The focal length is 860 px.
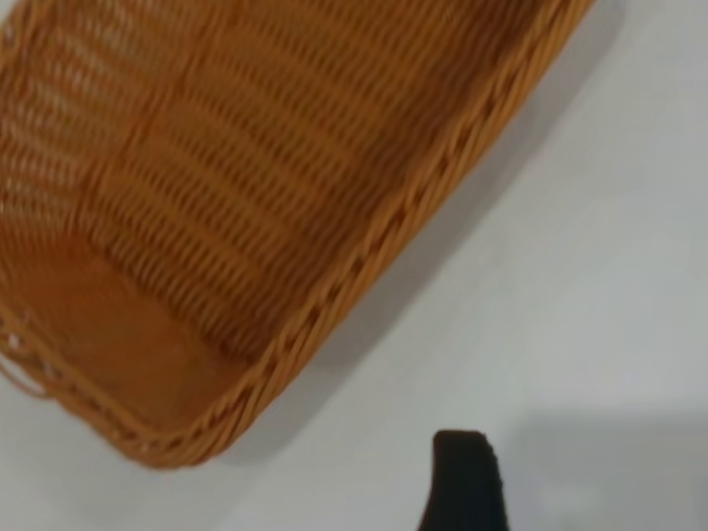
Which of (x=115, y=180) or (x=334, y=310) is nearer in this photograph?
(x=334, y=310)

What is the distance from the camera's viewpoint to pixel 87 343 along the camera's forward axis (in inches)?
16.10

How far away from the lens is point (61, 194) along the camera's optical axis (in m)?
0.503

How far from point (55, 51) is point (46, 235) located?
0.324 feet

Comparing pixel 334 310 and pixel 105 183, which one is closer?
pixel 334 310

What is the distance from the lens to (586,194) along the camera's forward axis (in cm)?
43.6

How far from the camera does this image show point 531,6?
45.0cm

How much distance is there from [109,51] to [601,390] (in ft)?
1.027

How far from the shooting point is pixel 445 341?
444mm

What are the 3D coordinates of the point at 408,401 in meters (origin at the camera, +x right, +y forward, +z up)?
(0.028, 0.445, -0.070)

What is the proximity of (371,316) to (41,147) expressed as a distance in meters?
0.204

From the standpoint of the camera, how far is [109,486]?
49.2 centimetres

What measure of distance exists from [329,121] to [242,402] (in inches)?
6.96

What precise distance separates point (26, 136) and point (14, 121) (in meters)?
0.011

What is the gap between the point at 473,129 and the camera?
0.358 metres

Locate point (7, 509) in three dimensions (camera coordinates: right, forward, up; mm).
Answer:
(-203, 509, -144)

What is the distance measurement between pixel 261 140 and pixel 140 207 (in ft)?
0.266

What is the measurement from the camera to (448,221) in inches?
17.84

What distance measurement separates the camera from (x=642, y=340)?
16.60 inches

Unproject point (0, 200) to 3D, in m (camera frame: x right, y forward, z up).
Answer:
(-0.190, 0.473, 0.035)
